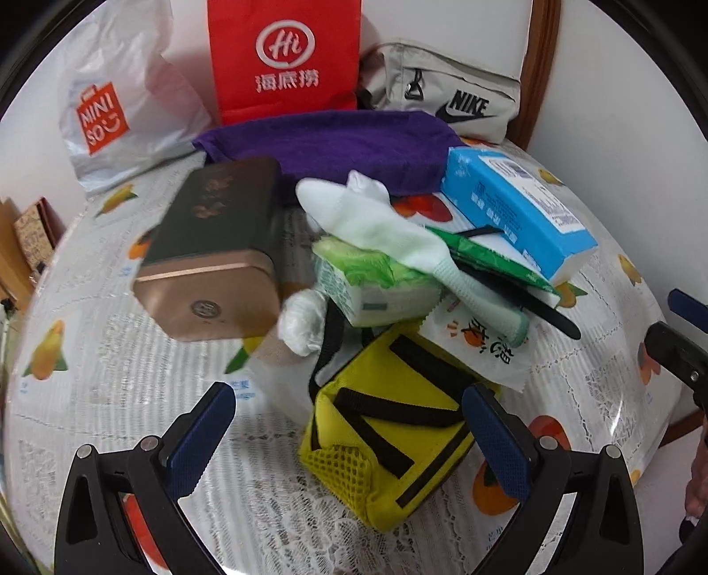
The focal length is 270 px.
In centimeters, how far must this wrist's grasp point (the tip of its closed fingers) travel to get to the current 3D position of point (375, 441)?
3.4

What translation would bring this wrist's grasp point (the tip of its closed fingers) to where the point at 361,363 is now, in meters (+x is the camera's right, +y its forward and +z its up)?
(0.006, 0.009, 0.006)

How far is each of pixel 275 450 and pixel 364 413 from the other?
0.052m

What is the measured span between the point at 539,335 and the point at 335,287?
6.33 inches

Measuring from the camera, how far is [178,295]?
4.78 inches

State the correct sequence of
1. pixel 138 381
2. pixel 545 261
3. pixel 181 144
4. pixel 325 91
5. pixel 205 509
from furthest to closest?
1. pixel 325 91
2. pixel 181 144
3. pixel 545 261
4. pixel 138 381
5. pixel 205 509

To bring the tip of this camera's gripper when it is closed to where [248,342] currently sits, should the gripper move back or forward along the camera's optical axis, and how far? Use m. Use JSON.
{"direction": "forward", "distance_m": 0.030}

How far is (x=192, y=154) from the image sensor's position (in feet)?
1.056

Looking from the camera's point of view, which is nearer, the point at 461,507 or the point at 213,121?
the point at 461,507

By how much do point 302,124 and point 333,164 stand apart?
128 millimetres

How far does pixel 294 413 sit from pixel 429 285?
0.322 feet

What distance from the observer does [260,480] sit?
114 mm

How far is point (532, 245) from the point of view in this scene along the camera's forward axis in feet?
0.587

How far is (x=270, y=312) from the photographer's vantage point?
0.149 m

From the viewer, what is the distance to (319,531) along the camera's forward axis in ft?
0.331

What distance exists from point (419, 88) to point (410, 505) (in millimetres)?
526

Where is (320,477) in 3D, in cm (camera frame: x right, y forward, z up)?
(-1.3, 10.4, -7.6)

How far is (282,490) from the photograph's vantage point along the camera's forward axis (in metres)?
0.112

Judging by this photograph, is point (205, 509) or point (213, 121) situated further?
point (213, 121)

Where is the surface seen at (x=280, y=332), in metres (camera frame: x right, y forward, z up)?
(-0.037, 0.143, -0.013)

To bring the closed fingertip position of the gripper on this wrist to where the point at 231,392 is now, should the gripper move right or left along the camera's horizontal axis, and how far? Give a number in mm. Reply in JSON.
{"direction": "left", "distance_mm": 50}

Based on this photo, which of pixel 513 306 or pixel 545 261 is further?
pixel 545 261

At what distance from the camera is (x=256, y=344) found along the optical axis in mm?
160

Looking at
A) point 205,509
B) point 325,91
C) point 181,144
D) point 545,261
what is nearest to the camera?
point 205,509

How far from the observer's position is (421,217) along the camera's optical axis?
241mm

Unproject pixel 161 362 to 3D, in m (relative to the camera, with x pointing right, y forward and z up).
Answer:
(-0.123, 0.144, -0.036)

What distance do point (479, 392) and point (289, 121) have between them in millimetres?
408
